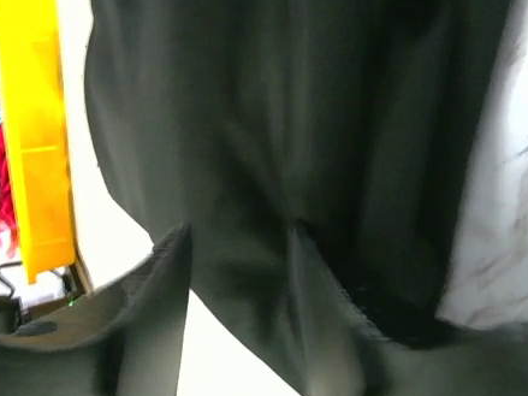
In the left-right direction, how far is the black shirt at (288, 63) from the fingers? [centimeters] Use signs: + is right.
1.3
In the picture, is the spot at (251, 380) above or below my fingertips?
below
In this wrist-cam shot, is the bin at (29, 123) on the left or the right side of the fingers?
left
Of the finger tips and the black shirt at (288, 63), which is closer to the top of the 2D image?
the black shirt at (288, 63)
